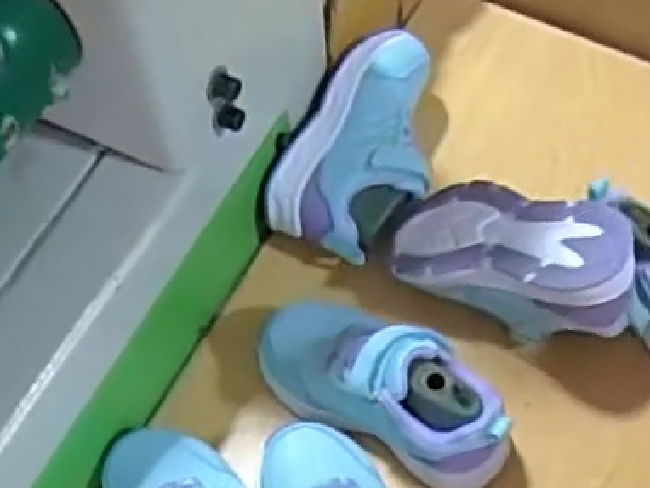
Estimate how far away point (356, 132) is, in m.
0.59
